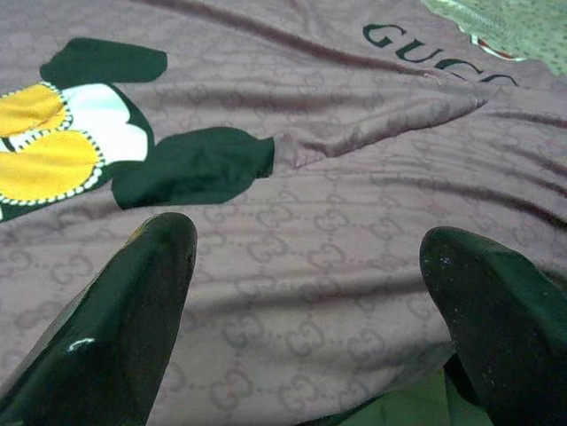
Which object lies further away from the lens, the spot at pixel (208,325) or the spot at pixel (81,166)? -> The spot at pixel (81,166) is the farther one.
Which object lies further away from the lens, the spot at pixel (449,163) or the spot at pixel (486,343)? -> The spot at pixel (449,163) is the farther one.
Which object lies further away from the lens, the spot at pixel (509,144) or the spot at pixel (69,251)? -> The spot at pixel (509,144) is the farther one.
